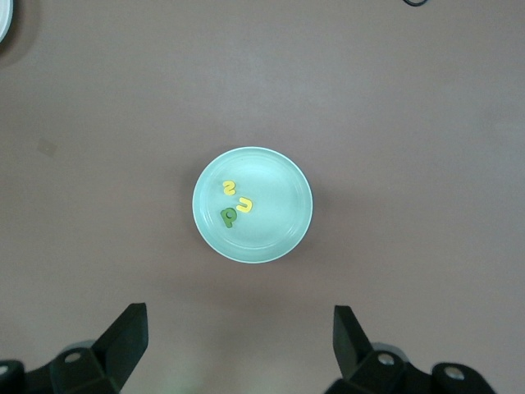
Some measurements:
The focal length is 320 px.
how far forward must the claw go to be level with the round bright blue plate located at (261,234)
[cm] about 38.4 cm
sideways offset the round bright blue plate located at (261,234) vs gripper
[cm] 0.9 cm right
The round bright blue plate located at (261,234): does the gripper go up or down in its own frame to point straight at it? down
